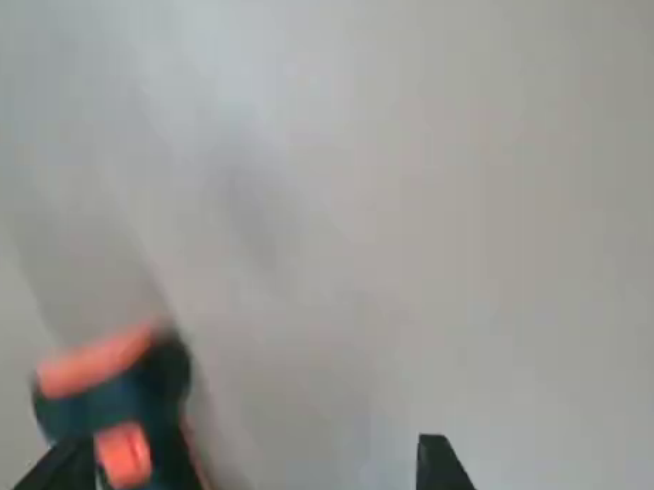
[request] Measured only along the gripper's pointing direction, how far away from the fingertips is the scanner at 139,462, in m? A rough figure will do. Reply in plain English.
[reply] Along the tool axis, the scanner at 139,462 sits beyond the tool tip by 0.02m.
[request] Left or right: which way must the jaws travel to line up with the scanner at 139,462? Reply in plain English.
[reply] Relative to the end effector, the scanner at 139,462 falls on the left.
